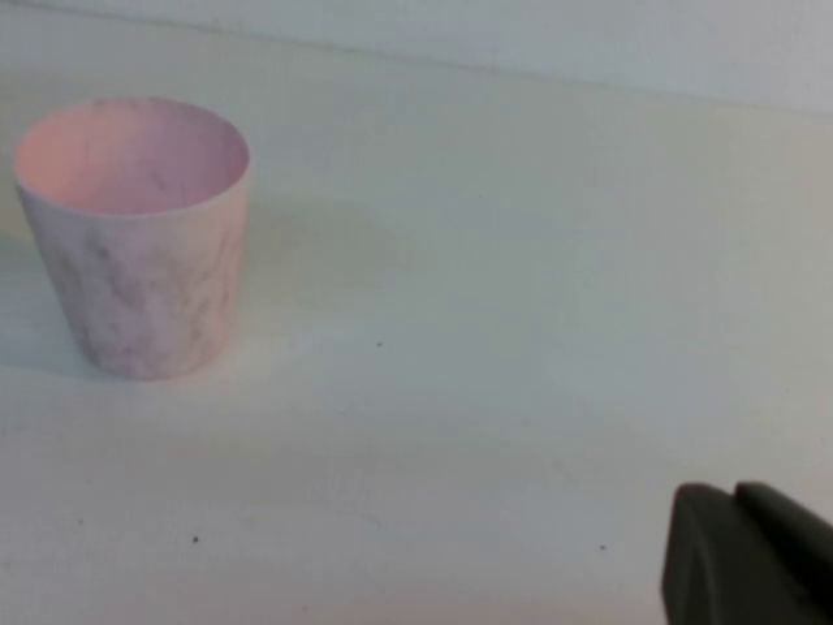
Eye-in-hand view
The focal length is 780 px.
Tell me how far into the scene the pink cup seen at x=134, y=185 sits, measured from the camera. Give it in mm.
About 312 mm

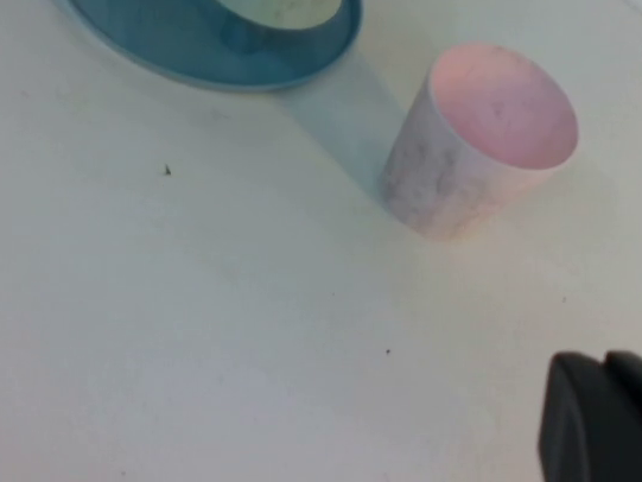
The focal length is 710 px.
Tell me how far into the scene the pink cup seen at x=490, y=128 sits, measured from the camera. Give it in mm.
About 384 mm

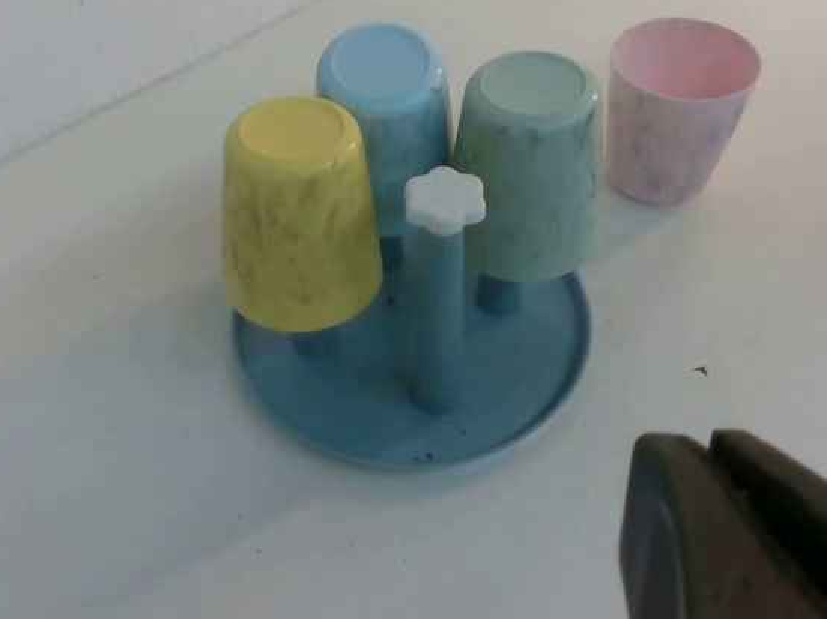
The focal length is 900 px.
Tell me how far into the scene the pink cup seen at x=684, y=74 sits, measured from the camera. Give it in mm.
About 528 mm

